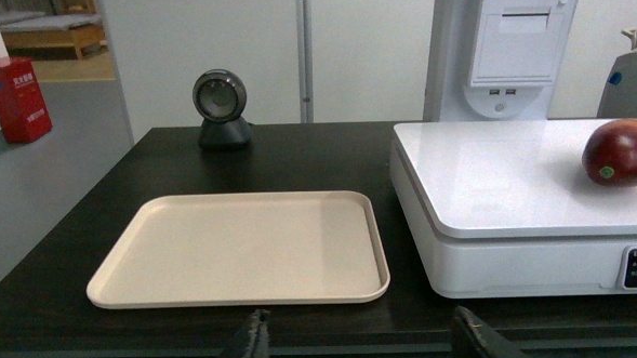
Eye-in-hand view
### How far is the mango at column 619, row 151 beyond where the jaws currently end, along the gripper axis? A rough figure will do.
~29 cm.

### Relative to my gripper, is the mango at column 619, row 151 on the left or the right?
Right.

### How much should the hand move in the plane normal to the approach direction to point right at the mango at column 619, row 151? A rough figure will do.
Right: 26 cm, then down: 7 cm.

